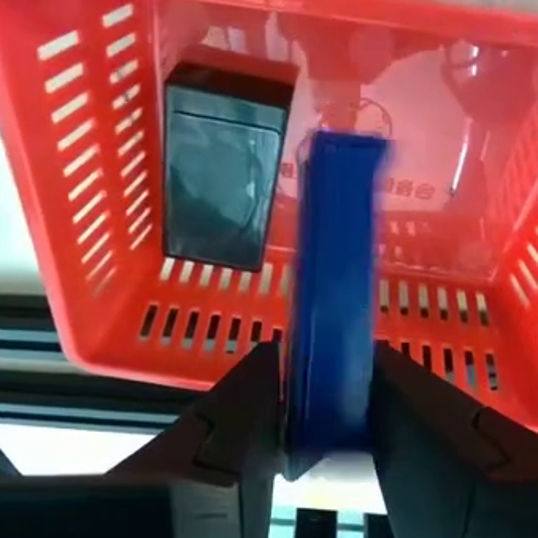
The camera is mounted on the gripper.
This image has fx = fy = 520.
In the wrist camera image, pointing straight at the red tray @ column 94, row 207 requires the gripper to move up.
Viewed through the wrist-mounted camera, the black block @ column 221, row 175 is displaced vertically from the gripper's boresight by 32 mm up.
Straight-line range from the fingertips to the dark blue block @ column 337, row 270: 29 mm.
Counting only the direction the gripper points, the black block @ column 221, row 175 is ahead of the jaw tips by 57 mm.
To reach the red tray, the hand has to go left.
To grasp the black block @ column 221, row 175, the jaws have to slide left.
